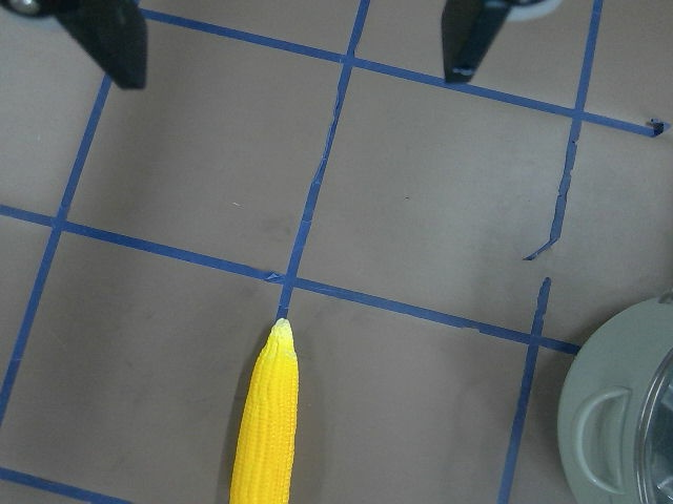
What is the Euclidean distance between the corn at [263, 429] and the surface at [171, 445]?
104 millimeters.
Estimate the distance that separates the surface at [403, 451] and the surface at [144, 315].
278 millimeters.
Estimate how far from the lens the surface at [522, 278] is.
478 millimeters.
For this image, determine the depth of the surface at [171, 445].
453 millimeters.
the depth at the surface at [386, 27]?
515 millimeters.
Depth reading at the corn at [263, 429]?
414 millimeters.
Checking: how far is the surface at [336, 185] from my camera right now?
490 millimeters.
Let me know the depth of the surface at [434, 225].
485 millimeters.
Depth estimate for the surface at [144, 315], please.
470 millimeters.
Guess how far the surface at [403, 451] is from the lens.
454 millimeters.
